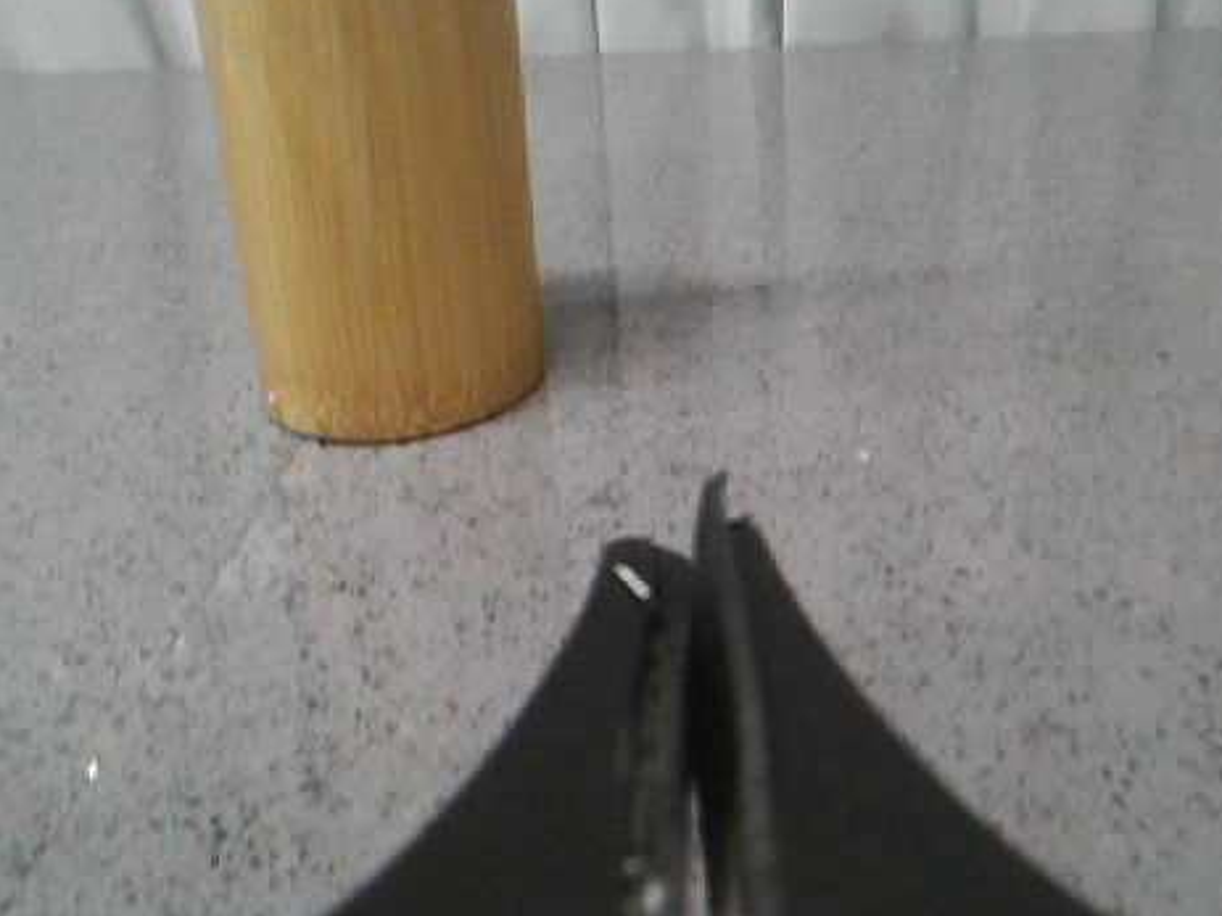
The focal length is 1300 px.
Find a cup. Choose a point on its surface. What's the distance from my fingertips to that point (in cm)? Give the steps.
Where the fingertips would meet: at (695, 632), depth ≈ 11.7 cm
Cup: at (357, 17), depth ≈ 30.5 cm
Forward = object depth - fingertip depth = 30.5 - 11.7 = 18.8 cm
Right of the fingertips ≈ -7.4 cm
Down from the fingertips ≈ -9.3 cm
Total distance = √(forward² + right² + down²) = √(18.8² + (-7.4)² + (-9.3)²) = 22.2 cm
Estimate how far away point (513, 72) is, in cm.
34.4
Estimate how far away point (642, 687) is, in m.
0.086
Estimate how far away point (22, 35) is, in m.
0.787
